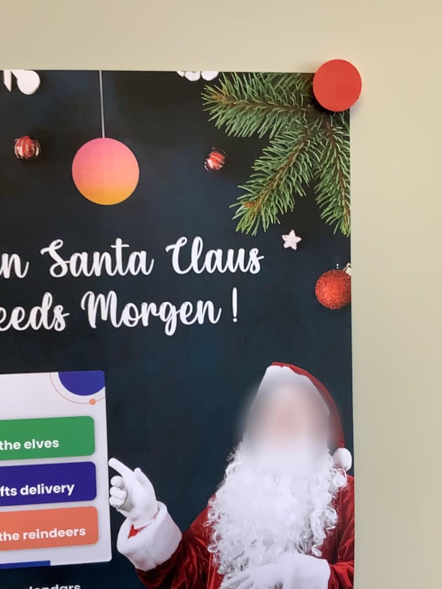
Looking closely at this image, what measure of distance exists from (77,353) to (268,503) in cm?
15

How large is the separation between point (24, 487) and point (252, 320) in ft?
0.56

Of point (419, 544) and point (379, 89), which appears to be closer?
point (379, 89)

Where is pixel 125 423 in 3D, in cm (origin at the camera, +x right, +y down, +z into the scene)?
(-6, 8, 44)

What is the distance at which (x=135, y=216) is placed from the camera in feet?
1.41

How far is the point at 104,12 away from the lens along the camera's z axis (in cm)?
42

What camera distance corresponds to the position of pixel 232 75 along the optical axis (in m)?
0.43

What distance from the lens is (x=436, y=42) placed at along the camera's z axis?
0.44 meters

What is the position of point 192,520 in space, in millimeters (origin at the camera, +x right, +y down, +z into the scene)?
(-18, 142, 450)

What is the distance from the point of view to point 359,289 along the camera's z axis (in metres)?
0.45

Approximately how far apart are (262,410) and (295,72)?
8.2 inches

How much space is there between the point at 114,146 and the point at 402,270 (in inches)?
7.6

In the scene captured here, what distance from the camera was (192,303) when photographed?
44 centimetres

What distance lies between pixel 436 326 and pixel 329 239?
91 millimetres

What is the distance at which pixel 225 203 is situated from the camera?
1.43 feet

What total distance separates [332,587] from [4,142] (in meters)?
0.35

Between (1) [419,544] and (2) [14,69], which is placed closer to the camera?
(2) [14,69]

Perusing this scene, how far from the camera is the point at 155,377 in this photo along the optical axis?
44 centimetres

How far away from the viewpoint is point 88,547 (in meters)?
0.45

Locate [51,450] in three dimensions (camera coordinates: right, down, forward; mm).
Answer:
(-103, 95, 436)

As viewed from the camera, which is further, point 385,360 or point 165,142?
point 385,360
